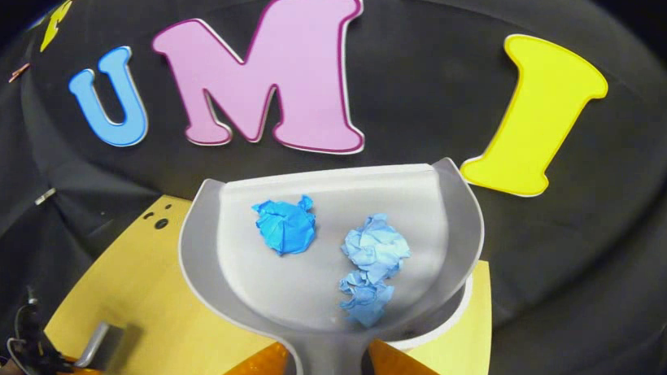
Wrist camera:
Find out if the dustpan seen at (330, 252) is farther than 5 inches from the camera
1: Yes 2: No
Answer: 1
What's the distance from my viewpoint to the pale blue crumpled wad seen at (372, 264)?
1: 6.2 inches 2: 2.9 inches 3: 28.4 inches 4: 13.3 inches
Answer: 1
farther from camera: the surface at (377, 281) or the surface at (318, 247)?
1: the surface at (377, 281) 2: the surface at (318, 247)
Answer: 2
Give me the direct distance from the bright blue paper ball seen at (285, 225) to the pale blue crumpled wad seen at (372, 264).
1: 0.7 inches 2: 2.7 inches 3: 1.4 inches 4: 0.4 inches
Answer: 2
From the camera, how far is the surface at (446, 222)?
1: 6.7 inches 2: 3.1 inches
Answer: 1
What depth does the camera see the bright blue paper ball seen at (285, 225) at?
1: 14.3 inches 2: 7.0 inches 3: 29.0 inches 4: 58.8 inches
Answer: 2
